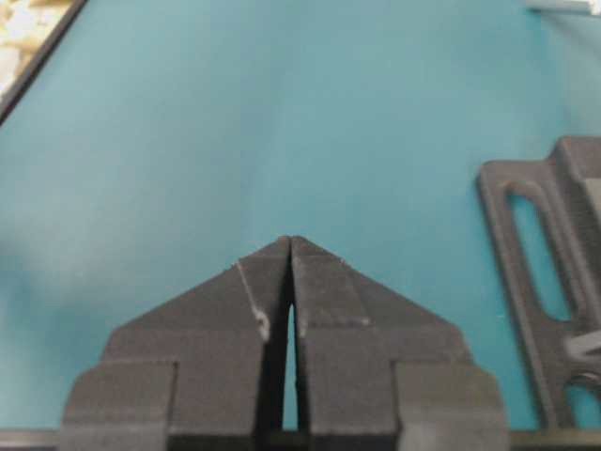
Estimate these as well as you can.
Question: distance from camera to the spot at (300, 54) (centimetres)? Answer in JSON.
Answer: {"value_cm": 33.8}

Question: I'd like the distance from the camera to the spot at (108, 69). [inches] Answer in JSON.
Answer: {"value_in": 12.7}

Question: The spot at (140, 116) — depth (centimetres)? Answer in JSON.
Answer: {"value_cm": 30.2}

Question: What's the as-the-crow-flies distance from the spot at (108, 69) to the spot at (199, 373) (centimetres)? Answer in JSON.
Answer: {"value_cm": 28.3}

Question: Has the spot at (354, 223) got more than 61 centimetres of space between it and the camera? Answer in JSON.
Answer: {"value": false}

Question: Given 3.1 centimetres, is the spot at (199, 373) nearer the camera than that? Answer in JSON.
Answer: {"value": false}

